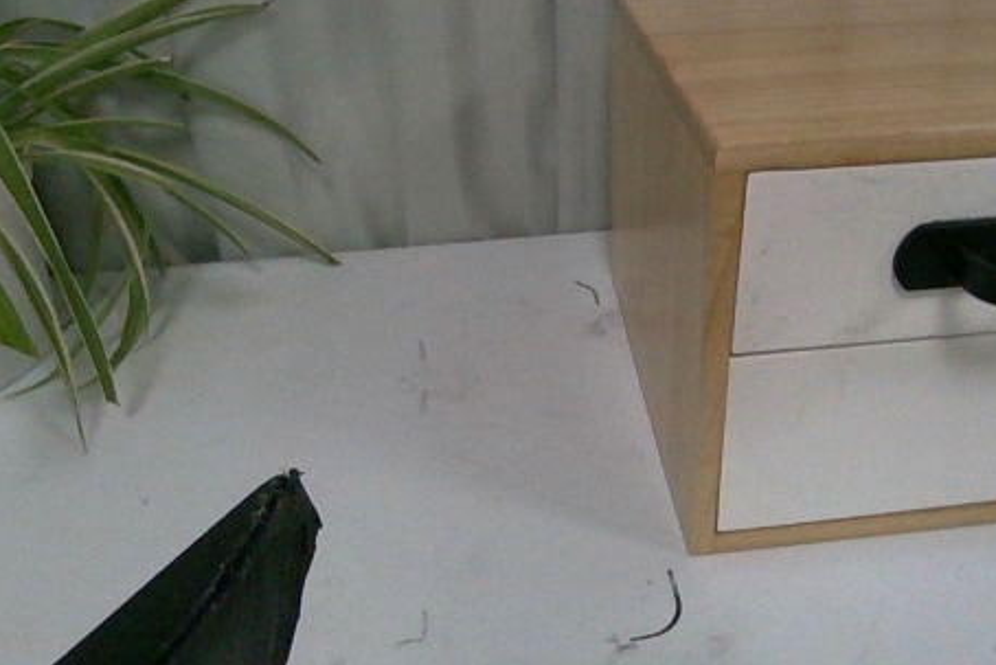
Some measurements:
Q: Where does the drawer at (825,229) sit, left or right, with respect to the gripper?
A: Right.
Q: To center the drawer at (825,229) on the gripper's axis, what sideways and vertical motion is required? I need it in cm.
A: Right 8.9 centimeters and down 7.6 centimeters.
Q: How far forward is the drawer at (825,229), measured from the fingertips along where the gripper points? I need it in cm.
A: 20.8 centimeters.
